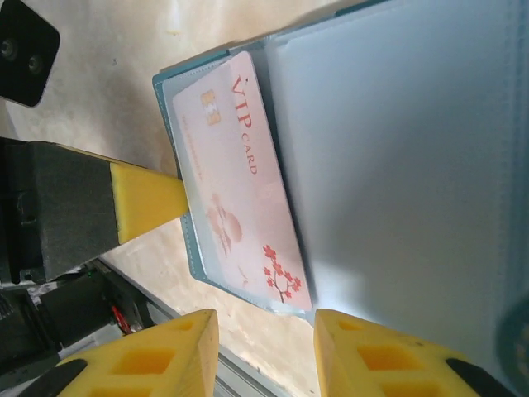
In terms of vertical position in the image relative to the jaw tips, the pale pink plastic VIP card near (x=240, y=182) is further up.
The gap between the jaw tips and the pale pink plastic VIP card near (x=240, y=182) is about 5.1 centimetres.
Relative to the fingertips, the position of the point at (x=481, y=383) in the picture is lower.
